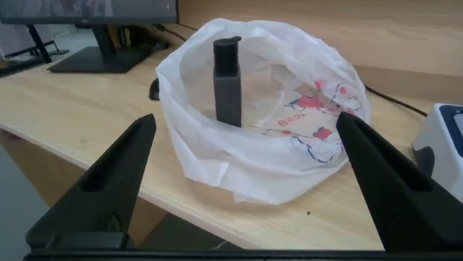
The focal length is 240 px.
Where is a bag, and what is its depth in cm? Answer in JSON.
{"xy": [265, 159], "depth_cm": 27.2}
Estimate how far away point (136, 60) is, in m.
0.636
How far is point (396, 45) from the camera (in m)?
0.510
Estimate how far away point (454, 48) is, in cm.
46.9
